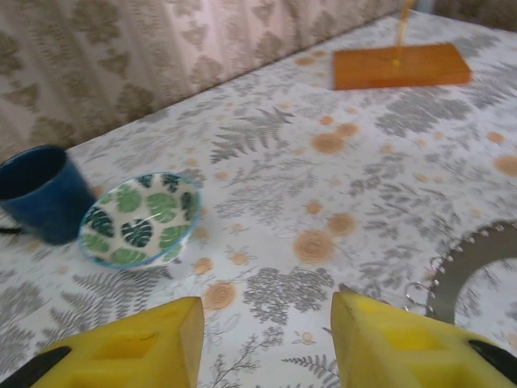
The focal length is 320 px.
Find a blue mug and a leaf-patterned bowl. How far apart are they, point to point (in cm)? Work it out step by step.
Blue mug: pixel (45, 193), depth ≈ 32.0 cm
Leaf-patterned bowl: pixel (139, 225), depth ≈ 36.0 cm
Difference in the image plane ≈ 8.9 cm
Depth difference = 36.0 − 32.0 = 4.0 cm
Total distance = √(difference in the image plane² + depth difference²) = √(8.9² + 4.0²) = 9.8 cm
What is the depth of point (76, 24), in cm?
44.5
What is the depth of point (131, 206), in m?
0.359
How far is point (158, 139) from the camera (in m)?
0.501
